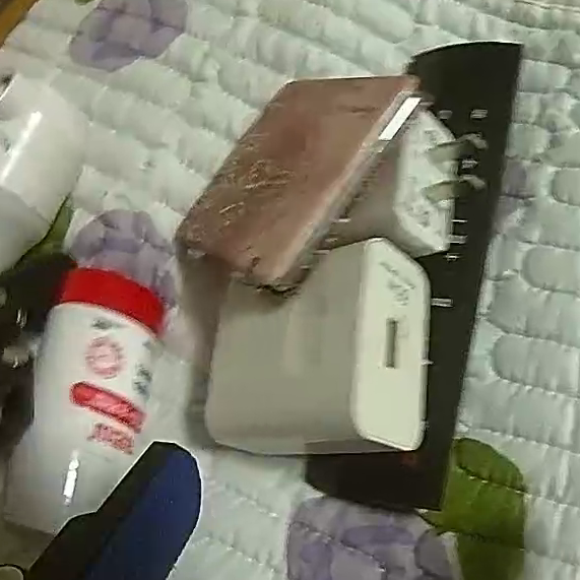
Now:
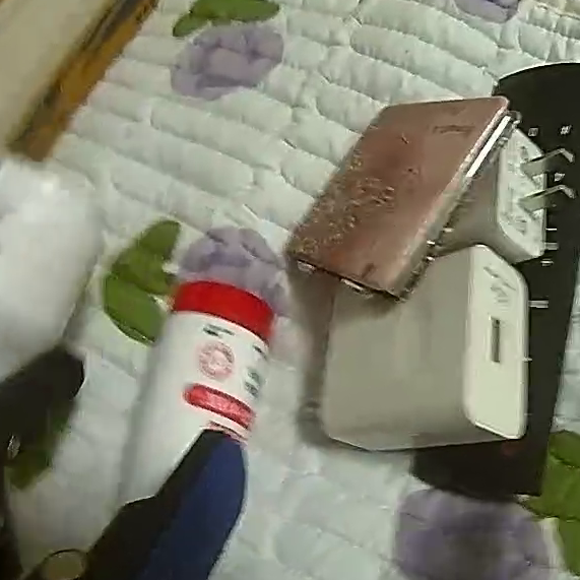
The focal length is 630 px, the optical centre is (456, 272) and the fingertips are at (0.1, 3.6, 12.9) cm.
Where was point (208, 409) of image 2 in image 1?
[95, 410]
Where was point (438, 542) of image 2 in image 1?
[333, 555]
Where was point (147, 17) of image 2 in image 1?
out of view
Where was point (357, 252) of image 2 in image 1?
[247, 241]
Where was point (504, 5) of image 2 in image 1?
out of view
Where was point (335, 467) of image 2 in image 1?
[223, 471]
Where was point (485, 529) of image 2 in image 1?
[383, 542]
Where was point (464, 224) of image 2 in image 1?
[361, 215]
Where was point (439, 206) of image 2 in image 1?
[334, 194]
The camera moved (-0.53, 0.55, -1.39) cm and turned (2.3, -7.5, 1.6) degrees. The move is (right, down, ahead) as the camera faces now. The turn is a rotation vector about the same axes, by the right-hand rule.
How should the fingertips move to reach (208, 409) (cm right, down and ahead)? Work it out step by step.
Same point in image 1: (95, 410)
Lens distortion: too large to triangulate
Depth by eye ~ 16.4 cm
Right of the camera ~ -7.0 cm
Down from the camera ~ 3.9 cm
Offset = (right, down, depth) - fingertips = (-7.0, 3.9, 16.4) - (0.1, 3.6, 12.9) = (-7.1, 0.3, 3.5) cm
Between the fingers? no
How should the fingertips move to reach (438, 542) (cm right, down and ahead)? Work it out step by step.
Same point in image 1: (333, 555)
Lens distortion: too large to triangulate
Depth by eye ~ 16.7 cm
Right of the camera ~ -0.5 cm
Down from the camera ~ 7.7 cm
Offset = (right, down, depth) - fingertips = (-0.5, 7.7, 16.7) - (0.1, 3.6, 12.9) = (-0.6, 4.1, 3.8) cm
Between the fingers? no
